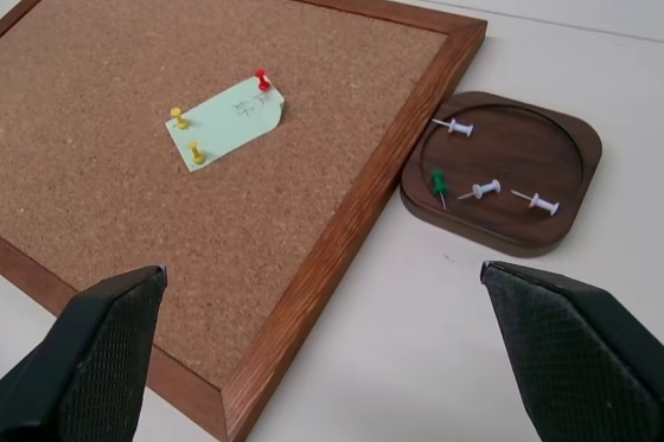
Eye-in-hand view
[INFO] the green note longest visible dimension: 0.07m
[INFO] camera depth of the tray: 0.25m
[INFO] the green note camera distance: 0.30m
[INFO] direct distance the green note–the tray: 0.17m
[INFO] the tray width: 0.09m
